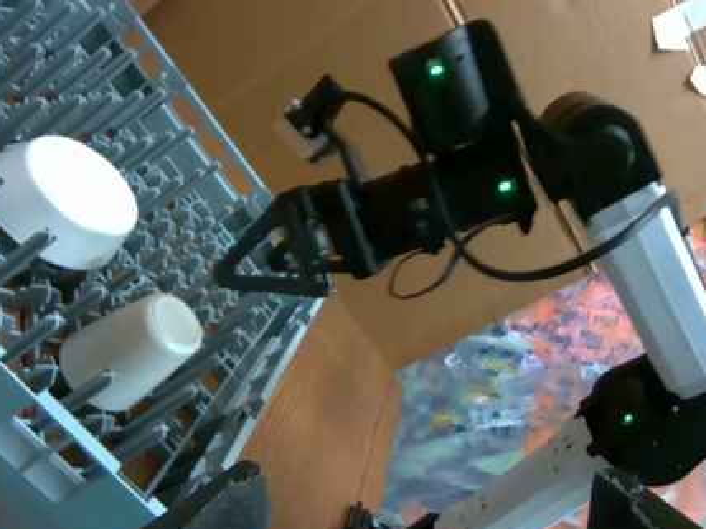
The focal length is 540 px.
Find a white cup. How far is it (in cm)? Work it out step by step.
Position in the image: (144, 338)
Opposite edges: (105, 316), (159, 383)
Size in the image = sqrt((159 - 105)^2 + (383 - 316)^2) = 86 px
Real size ≈ 6.6 cm
Depth = focal length * real size / size in the image = 540 * 6.6 / 86 = 41.4 cm
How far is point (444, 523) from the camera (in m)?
0.52
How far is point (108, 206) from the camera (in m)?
0.46
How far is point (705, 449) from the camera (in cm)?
41.6
